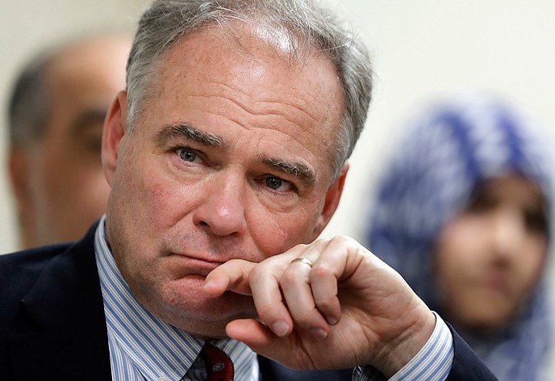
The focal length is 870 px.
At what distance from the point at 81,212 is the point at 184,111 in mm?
1563

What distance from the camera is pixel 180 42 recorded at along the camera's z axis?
2.40 m

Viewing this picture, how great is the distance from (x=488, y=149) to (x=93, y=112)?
73.9 inches

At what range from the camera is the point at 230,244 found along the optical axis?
7.14 ft

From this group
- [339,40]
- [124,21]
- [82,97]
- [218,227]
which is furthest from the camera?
[124,21]

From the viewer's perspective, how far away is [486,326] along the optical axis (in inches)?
162

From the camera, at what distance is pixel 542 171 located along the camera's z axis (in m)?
4.29

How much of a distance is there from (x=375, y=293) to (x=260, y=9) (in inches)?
33.7

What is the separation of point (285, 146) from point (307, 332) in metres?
0.51

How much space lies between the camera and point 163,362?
238cm

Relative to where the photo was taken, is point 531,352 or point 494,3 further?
point 494,3

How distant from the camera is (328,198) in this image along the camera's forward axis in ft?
8.90

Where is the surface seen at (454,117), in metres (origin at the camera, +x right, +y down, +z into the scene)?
(0.93, -0.38, 4.56)

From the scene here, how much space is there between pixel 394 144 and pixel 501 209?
0.81 metres

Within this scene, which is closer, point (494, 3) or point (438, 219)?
point (438, 219)

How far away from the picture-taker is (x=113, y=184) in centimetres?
242

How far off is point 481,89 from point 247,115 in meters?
3.72

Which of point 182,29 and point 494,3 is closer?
point 182,29

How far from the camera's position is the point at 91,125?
3830 millimetres

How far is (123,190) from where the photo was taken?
2.32 m

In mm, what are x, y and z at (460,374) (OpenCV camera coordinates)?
(479, 481, 2290)

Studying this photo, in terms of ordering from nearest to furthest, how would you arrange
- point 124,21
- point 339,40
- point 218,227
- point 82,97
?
point 218,227
point 339,40
point 82,97
point 124,21

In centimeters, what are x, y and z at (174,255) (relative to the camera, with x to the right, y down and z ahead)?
(-26, 16, 218)
